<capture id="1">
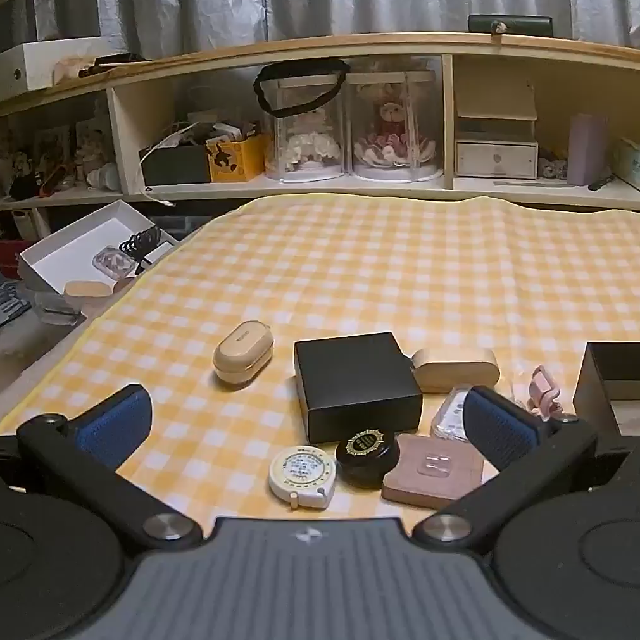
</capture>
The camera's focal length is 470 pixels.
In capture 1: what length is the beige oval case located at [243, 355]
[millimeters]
77
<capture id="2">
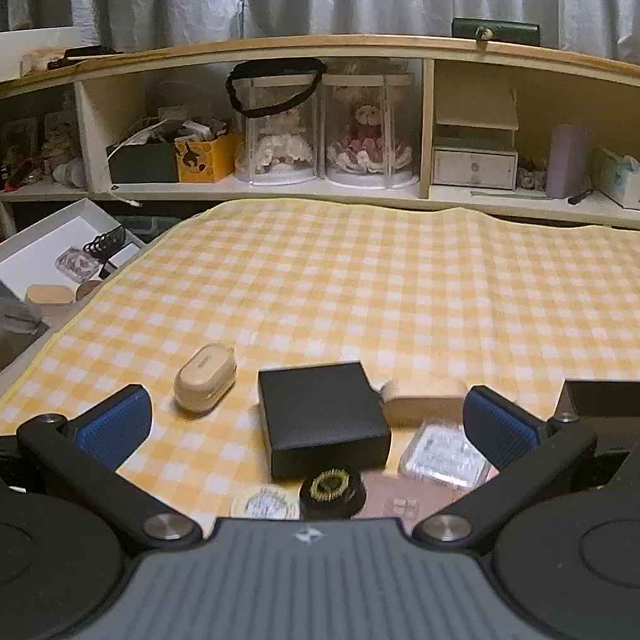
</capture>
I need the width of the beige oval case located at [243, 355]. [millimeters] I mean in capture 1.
48
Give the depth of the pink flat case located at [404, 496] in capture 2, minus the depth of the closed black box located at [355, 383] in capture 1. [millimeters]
-66
